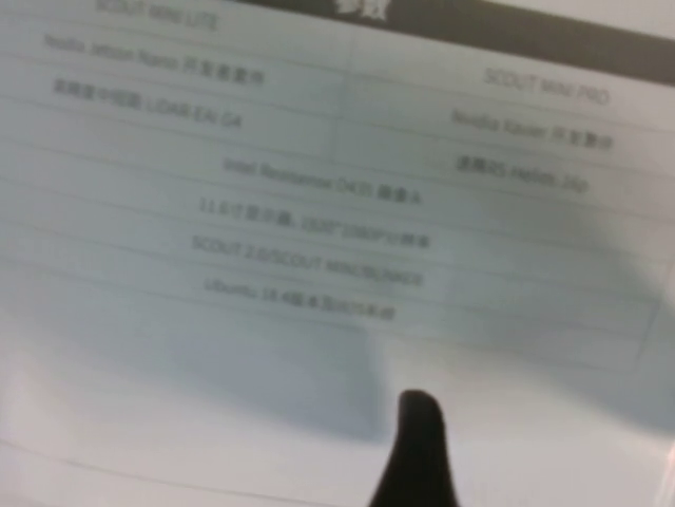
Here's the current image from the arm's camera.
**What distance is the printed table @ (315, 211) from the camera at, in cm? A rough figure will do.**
14

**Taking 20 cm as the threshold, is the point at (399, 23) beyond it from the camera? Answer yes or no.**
no

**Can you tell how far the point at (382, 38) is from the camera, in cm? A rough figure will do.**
14

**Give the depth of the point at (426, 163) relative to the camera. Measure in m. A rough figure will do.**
0.14

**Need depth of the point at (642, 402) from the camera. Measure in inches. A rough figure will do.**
6

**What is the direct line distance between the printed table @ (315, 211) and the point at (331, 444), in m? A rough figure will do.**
0.06

